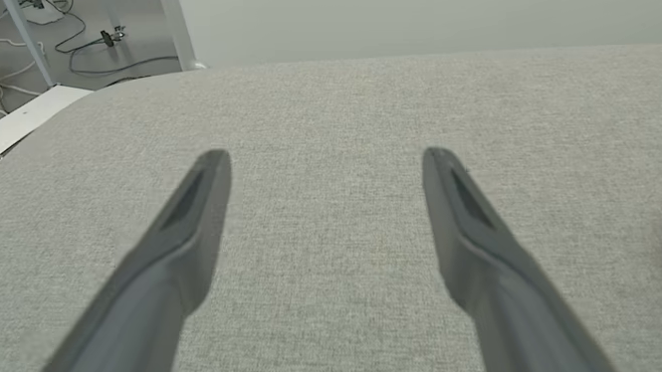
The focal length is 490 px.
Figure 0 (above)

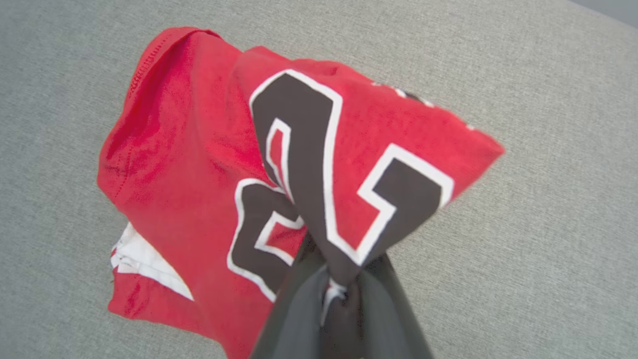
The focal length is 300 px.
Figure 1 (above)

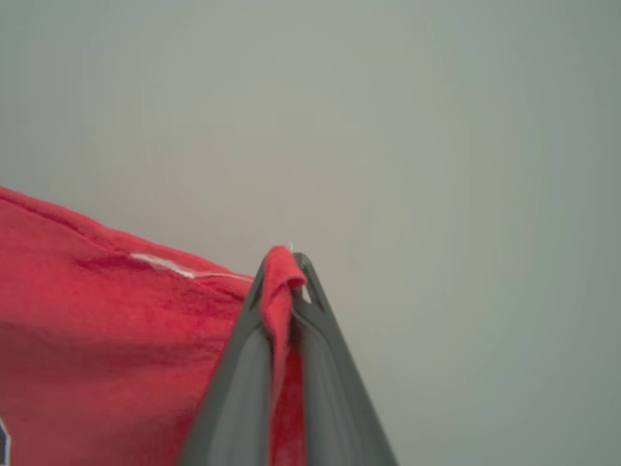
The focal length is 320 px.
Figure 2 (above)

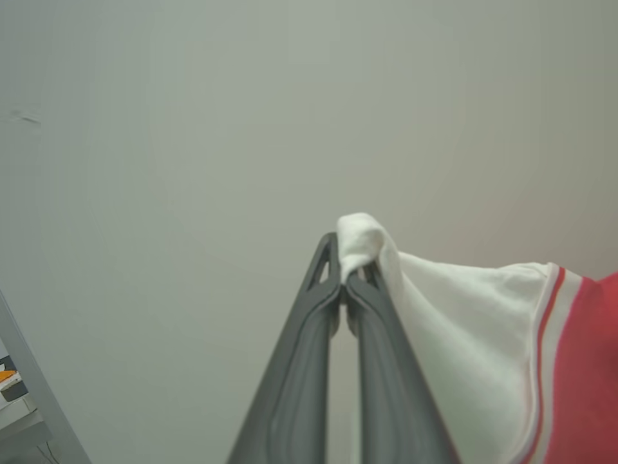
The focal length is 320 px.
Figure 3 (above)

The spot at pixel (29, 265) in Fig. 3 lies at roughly 412 mm from the camera.
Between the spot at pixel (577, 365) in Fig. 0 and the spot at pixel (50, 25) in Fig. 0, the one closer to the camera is the spot at pixel (577, 365) in Fig. 0.
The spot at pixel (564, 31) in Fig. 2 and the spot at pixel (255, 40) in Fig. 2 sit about 312 mm from each other.
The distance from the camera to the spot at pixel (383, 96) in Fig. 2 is 347 mm.
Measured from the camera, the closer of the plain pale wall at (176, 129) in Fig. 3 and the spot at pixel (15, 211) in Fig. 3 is the plain pale wall at (176, 129) in Fig. 3.
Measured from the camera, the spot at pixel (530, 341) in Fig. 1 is 193 mm away.
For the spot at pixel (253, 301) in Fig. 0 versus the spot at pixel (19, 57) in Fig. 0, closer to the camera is the spot at pixel (253, 301) in Fig. 0.
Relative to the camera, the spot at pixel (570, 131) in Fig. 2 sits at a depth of 338 mm.
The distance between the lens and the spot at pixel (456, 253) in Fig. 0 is 90 mm.
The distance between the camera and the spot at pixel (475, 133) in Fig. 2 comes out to 346 mm.
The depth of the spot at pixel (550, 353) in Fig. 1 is 191 mm.
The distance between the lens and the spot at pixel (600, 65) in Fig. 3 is 297 mm.
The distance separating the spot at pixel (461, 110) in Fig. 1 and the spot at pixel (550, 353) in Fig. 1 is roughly 184 mm.
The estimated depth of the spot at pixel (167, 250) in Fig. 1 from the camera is 159 mm.
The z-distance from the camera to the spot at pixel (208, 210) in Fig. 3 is 360 mm.
